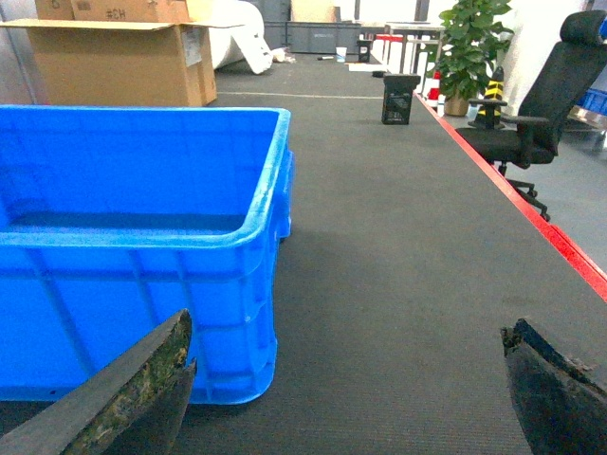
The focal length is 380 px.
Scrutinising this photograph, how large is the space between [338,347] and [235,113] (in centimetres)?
32.2

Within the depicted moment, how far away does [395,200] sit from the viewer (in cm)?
68.6

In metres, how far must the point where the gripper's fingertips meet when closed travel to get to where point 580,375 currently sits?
0.052

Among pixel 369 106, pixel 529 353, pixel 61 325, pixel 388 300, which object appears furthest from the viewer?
pixel 369 106

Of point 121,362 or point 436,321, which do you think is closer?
point 121,362

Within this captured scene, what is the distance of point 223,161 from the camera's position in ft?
1.749

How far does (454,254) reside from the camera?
53.2cm

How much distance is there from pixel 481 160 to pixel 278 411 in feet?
2.456

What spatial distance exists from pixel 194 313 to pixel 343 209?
1.374ft

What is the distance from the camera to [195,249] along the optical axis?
0.228m

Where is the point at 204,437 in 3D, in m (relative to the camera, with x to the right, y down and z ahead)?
(-0.083, 0.159, 0.302)

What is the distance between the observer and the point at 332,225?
0.600 metres

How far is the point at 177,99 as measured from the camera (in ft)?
3.746

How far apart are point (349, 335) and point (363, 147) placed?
0.636m

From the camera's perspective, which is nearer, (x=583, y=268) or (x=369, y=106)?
(x=583, y=268)

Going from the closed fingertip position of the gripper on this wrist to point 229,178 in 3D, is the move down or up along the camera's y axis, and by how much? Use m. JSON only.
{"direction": "up", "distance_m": 0.105}

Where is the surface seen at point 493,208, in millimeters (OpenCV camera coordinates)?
(321, -49, 668)

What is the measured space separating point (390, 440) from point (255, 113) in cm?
40.1

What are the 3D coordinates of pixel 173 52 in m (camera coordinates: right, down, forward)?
(-0.386, -0.519, 1.076)

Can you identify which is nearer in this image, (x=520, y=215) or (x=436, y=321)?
(x=436, y=321)

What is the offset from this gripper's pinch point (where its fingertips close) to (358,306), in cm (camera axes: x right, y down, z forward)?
(4.6, 5.7, 33.1)

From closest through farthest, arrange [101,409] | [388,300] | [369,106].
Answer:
[101,409] < [388,300] < [369,106]

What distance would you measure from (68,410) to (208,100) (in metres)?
1.351

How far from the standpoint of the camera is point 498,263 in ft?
1.683

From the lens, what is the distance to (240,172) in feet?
1.773

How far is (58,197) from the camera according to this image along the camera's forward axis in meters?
0.568

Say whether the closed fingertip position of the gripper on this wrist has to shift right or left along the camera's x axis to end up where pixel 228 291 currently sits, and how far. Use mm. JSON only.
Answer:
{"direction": "left", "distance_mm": 64}
